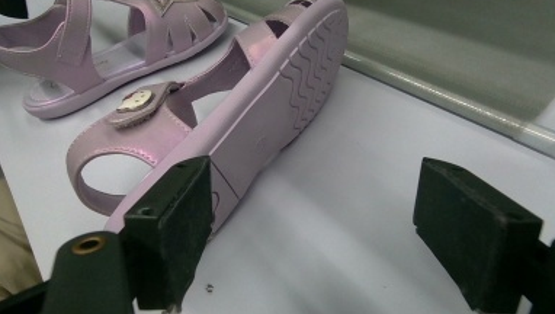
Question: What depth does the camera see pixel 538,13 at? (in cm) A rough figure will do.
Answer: About 23 cm

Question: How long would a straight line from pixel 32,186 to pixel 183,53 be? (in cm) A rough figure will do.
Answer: About 15 cm

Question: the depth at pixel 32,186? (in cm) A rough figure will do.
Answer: About 21 cm

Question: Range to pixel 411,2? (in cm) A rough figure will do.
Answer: About 27 cm

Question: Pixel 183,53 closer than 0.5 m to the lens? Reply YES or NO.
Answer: YES

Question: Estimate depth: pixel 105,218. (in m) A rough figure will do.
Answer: About 0.18 m

